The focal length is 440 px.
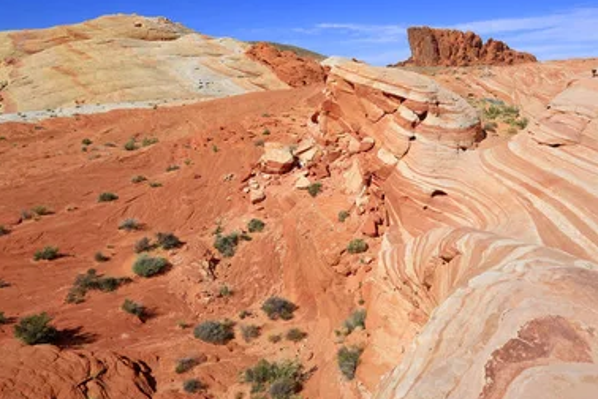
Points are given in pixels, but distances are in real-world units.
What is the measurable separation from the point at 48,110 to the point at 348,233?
1318 inches

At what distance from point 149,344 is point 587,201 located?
33.6ft

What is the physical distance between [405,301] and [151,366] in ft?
19.7

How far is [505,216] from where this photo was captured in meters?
7.61

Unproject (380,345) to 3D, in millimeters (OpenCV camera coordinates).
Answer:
(1833, 3189, 9829)

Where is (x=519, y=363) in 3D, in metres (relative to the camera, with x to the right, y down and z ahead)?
(2.17, 1.59, 4.21)

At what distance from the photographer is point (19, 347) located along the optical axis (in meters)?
10.5

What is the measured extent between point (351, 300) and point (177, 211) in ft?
28.7

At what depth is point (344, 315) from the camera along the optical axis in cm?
1174

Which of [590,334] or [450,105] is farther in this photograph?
[450,105]

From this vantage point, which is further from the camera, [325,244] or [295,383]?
[325,244]

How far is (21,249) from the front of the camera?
15.9m

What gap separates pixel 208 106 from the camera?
3227cm

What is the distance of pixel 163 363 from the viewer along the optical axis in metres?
11.0

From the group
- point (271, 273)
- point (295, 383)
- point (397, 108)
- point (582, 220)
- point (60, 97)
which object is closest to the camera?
point (582, 220)

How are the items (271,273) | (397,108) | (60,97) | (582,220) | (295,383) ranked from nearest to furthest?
1. (582,220)
2. (295,383)
3. (397,108)
4. (271,273)
5. (60,97)

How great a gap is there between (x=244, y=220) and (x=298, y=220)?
2.38 meters

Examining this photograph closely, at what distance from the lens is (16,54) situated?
4599cm

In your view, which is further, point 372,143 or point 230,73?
point 230,73

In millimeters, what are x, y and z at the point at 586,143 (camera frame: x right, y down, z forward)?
(5561, -1071, 7781)

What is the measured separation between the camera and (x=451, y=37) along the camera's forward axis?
6899 cm

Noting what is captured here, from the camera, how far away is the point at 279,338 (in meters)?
11.6

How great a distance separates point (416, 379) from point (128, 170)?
2027cm
